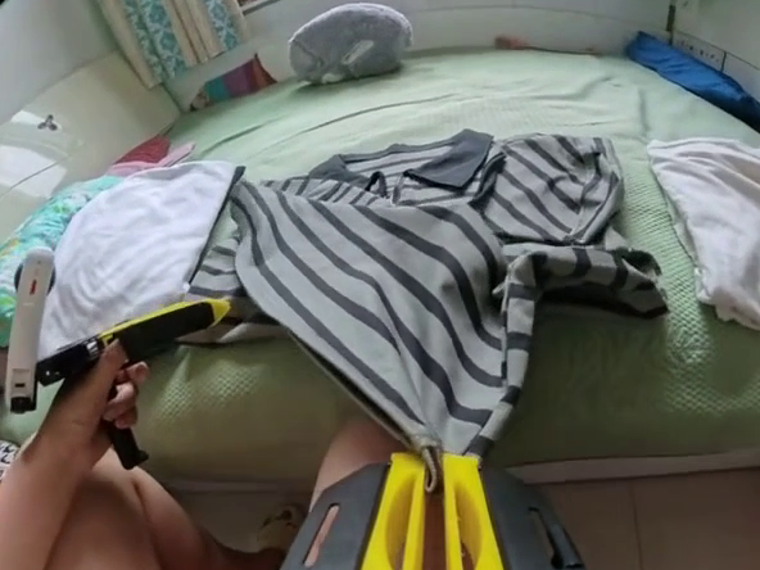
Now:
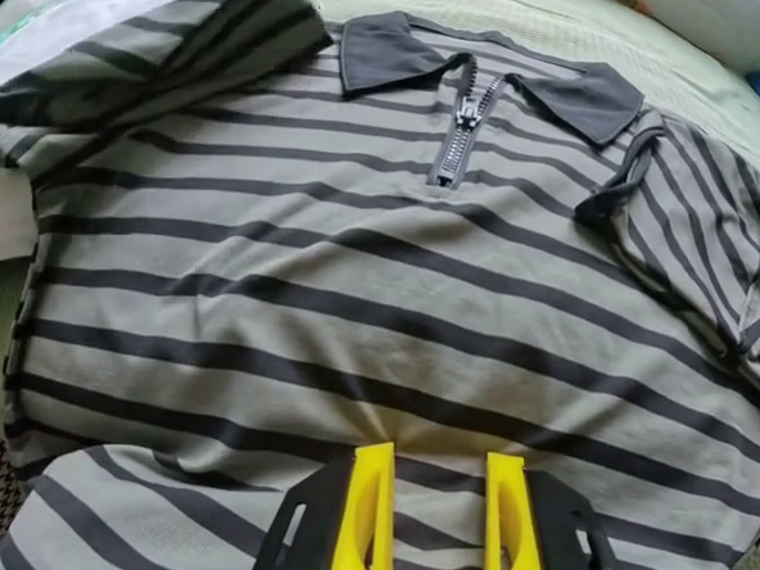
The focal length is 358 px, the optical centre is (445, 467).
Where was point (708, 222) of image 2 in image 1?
[541, 190]
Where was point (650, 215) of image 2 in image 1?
[498, 207]
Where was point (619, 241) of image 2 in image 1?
[474, 229]
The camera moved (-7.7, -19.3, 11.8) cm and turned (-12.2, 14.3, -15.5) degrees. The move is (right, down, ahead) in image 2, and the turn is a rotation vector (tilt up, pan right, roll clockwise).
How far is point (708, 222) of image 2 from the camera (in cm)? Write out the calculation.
Same point in image 1: (541, 190)
Lens distortion: too large to triangulate
Depth by eye: about 20.5 cm
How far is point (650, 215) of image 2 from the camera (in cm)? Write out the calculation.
Same point in image 1: (498, 207)
Lens distortion: too large to triangulate
Depth by eye: about 20.1 cm
